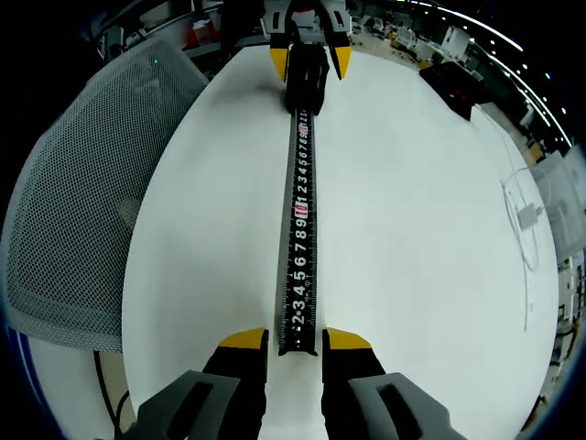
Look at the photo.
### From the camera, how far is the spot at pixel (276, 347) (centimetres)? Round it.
approx. 12cm

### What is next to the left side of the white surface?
A grey mesh chair

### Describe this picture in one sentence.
A black measuring tape is stretched out across a white table between two yellow-and-black grippers, with a grey mesh chair at the left.

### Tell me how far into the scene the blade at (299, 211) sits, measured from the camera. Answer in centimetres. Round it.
approx. 15cm

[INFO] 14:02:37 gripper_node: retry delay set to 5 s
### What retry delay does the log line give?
The retry delay is 5 s.

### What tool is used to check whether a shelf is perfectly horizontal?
A spirit level

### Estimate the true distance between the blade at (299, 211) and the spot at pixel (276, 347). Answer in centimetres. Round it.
approx. 11cm

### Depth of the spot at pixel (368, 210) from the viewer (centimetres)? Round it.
approx. 16cm

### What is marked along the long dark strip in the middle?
White numbers and tick marks

